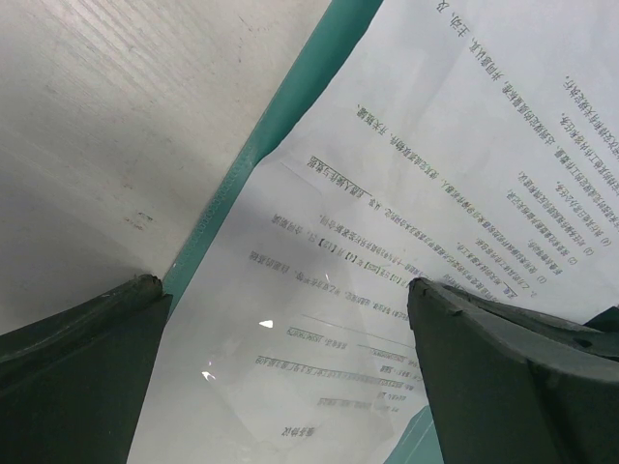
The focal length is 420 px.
The distance between the lens and the glossy sheet near (x=297, y=329) is 198 mm.
Point (x=513, y=409) appears at a camera distance of 76 mm.
The distance from the camera to point (x=35, y=148) is 114 mm.
The depth at point (x=232, y=275) is 166 mm.
Measured in 3D, the distance from the glossy sheet near (x=297, y=329) to point (x=513, y=409) is 130 mm.
Looking through the camera, point (x=301, y=41) is about 146 mm away.
